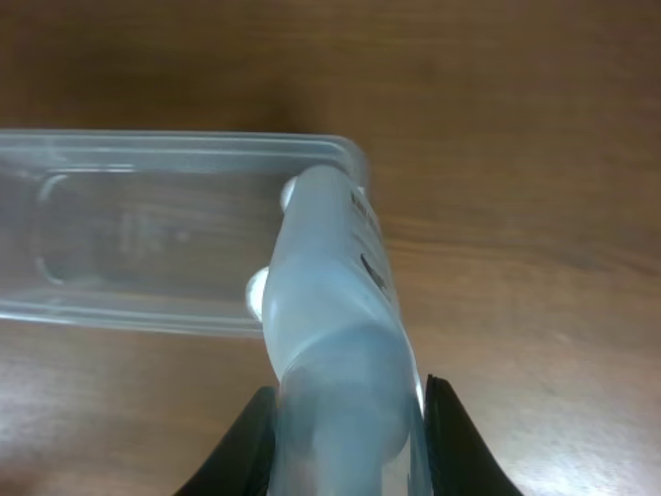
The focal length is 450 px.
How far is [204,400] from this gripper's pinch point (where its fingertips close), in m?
0.339

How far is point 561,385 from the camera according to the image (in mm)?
369

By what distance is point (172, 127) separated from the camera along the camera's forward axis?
0.403m

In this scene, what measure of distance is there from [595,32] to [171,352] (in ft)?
1.496

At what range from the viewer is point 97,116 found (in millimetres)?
411

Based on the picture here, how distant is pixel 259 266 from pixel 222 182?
3.23 inches

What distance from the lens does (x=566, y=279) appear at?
369 millimetres

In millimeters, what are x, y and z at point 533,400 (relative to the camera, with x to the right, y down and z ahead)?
(169, 126, 371)

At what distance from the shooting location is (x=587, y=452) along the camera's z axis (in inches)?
14.43

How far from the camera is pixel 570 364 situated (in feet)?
1.208

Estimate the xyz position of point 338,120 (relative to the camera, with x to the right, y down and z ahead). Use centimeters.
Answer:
(0.7, -11.1, 38.8)

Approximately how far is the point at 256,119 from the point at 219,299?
0.537 ft

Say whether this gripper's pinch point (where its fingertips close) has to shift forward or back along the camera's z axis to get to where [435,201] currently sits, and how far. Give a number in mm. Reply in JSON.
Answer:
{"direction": "forward", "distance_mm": 285}

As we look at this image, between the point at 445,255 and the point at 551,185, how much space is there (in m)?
0.105

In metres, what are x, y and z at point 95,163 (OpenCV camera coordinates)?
(-0.217, -0.078, 0.408)

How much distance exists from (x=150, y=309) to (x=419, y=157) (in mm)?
274

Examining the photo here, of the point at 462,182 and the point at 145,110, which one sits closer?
the point at 462,182

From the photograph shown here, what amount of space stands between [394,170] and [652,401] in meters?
0.282

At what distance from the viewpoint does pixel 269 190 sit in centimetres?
39.3

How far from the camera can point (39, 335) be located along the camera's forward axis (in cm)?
41.4

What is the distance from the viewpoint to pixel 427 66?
1.253 ft

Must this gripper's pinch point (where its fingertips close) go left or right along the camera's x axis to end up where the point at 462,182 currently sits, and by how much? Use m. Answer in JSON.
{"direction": "right", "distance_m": 0.112}

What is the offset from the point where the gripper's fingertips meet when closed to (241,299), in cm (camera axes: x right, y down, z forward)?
(-7.7, 1.1, 30.0)

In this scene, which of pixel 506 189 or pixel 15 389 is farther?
pixel 15 389
